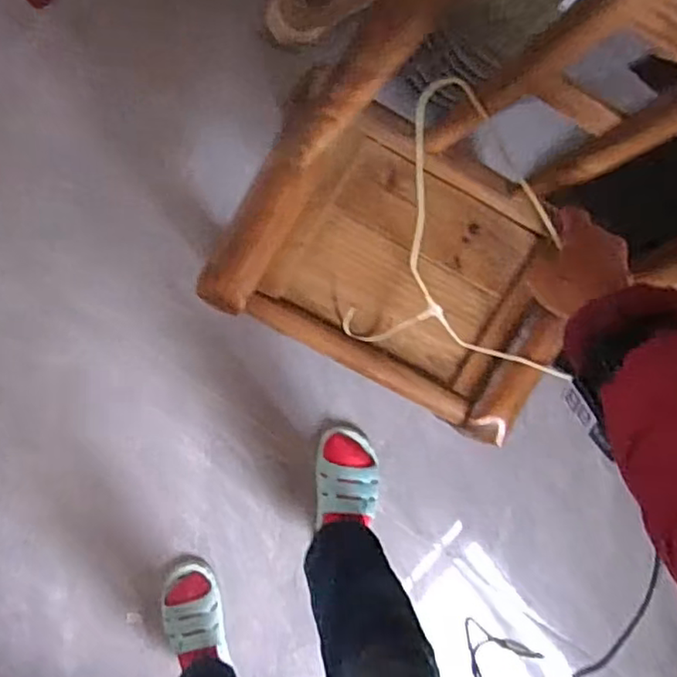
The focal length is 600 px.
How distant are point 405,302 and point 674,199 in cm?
26.3

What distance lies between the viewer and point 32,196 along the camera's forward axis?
0.861m

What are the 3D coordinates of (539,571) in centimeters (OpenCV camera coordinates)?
(33.3, 39.4, 109.1)

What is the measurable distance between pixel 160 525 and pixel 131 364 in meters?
0.289

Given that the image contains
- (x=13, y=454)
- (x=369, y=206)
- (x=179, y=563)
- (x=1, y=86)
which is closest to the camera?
(x=369, y=206)

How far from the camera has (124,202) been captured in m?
0.881

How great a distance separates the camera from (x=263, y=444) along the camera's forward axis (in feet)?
3.300

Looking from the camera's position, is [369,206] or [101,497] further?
[101,497]

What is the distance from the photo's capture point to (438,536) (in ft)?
3.576

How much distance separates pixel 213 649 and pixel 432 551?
40.3cm

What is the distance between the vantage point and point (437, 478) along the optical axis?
3.563ft

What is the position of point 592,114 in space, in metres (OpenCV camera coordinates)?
(0.196, -0.176, 0.504)

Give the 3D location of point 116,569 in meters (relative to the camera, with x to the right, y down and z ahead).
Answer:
(-0.381, 0.397, 0.996)

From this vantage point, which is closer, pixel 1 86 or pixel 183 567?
pixel 1 86

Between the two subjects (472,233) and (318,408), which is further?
(318,408)

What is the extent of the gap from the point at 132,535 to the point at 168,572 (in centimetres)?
9.2

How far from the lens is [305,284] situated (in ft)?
2.147

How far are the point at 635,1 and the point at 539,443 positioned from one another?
756 mm

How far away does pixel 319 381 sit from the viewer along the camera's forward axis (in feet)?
3.307

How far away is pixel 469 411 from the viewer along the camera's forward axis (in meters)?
0.700

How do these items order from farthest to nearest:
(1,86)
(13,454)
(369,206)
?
(13,454) > (1,86) > (369,206)

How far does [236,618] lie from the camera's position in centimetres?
105.4

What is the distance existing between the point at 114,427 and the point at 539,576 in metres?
0.758
